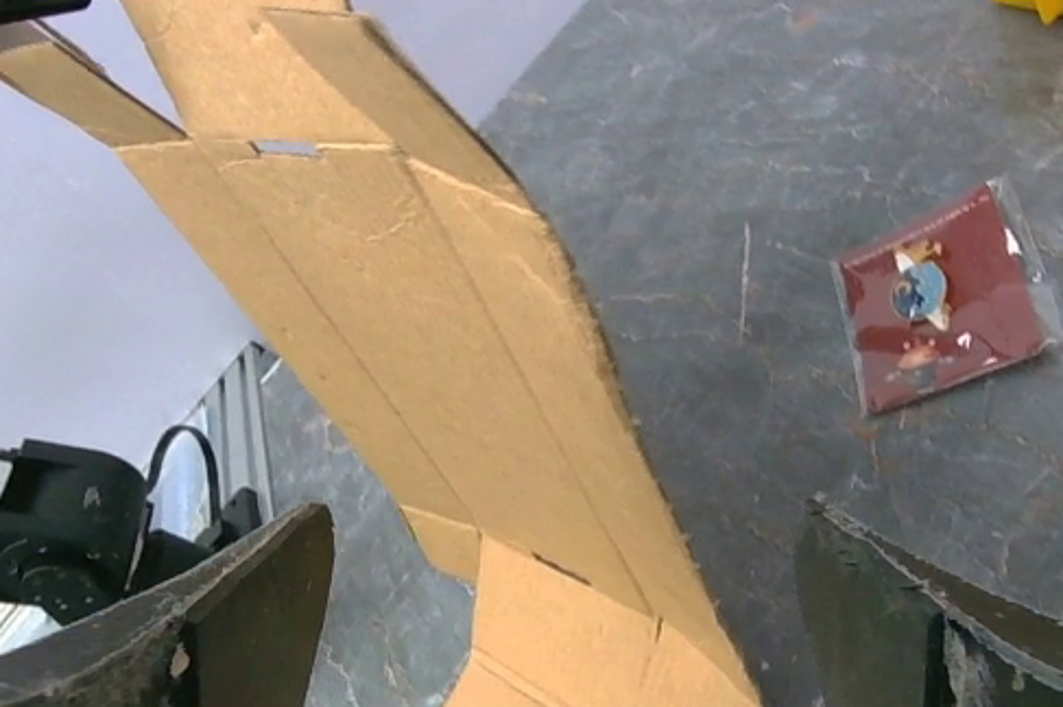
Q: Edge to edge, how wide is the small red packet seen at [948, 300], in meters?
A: 0.067m.
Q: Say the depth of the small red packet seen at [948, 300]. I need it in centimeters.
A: 29.3cm.
